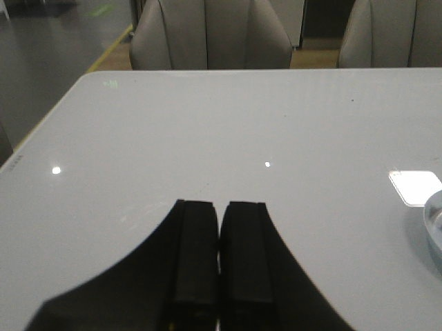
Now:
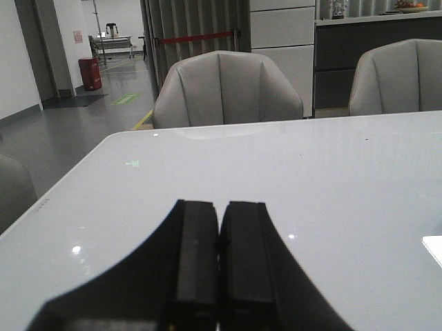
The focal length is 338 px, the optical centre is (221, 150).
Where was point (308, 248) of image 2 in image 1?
[283, 228]
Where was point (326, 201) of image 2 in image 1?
[305, 173]
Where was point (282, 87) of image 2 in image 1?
[271, 26]
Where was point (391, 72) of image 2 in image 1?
[387, 16]
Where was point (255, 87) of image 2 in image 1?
[243, 23]
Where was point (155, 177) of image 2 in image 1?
[134, 134]
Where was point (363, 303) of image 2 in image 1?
[330, 290]
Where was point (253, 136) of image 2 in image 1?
[237, 87]
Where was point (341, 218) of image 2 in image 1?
[318, 194]
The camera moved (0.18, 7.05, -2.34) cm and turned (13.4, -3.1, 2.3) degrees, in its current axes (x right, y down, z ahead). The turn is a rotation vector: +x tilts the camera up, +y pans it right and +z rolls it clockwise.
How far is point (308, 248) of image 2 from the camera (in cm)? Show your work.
Same point in image 1: (283, 228)
Lens distortion: small
Corrected for the turn = (283, 228) rotated by (-13.4, 3.1, -2.3) degrees = (314, 316)
Disparity in y = 316 - 248 = 68 px
Pixels from centre = 316 - 150 = 166 px
Depth = (focal length * move down - pixels from centre * move ahead) / disparity = (338 * 7.05 - 166 * (-2.34)) / 68 = (2382.9 - (-388.44)) / 68 = 2771.34 / 68 = 40.8 cm
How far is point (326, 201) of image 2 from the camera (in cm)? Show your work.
Same point in image 1: (305, 173)
Lens distortion: small
Corrected for the turn = (305, 173) rotated by (-13.4, 3.1, -2.3) degrees = (332, 252)
Disparity in y = 252 - 201 = 51 px
Pixels from centre = 252 - 150 = 102 px
Depth = (focal length * move down - pixels from centre * move ahead) / disparity = (338 * 7.05 - 102 * (-2.34)) / 51 = (2382.9 - (-238.68)) / 51 = 2621.58 / 51 = 51.4 cm
